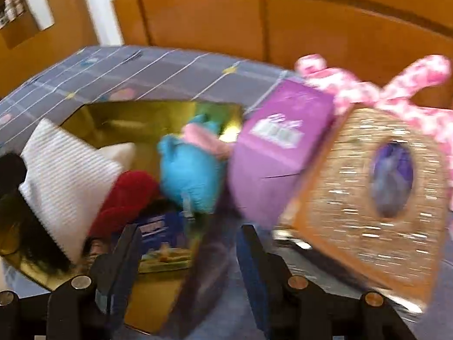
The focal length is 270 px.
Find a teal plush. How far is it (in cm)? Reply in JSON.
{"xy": [190, 172], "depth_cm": 24.3}
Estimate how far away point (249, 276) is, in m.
0.090
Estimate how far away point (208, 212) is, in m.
0.246
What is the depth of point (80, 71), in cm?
70.4
